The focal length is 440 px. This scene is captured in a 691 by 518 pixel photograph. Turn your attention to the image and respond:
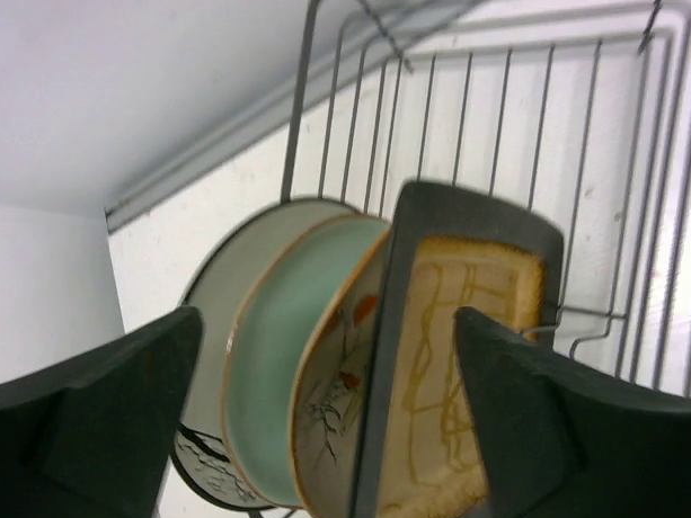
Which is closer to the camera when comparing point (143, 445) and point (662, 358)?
point (143, 445)

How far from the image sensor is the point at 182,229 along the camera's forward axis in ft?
1.737

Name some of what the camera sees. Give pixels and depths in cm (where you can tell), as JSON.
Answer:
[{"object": "pale aqua plate", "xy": [271, 375], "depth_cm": 23.4}, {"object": "grey dark-rimmed plate", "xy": [209, 330]}, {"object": "square amber plate", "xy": [458, 375]}, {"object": "cream floral plate", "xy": [335, 409], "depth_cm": 24.7}]

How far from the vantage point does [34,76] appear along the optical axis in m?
0.412

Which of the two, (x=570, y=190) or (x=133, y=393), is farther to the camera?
(x=570, y=190)

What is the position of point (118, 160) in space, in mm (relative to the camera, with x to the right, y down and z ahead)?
(-296, -129, 571)

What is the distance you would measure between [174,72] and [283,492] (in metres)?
0.408

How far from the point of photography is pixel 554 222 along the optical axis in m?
0.331

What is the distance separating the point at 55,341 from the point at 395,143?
1.769 ft

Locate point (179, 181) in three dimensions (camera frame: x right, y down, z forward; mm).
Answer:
(-206, -96, 546)

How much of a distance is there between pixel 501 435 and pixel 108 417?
3.54 inches

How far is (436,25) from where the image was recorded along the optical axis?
385 mm

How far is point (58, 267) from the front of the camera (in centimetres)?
64.0

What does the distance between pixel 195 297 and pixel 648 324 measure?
296 millimetres

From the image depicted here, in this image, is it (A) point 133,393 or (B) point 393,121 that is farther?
(B) point 393,121

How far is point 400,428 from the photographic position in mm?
206

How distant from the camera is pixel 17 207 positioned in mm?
618

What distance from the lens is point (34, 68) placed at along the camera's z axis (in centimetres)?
40.3
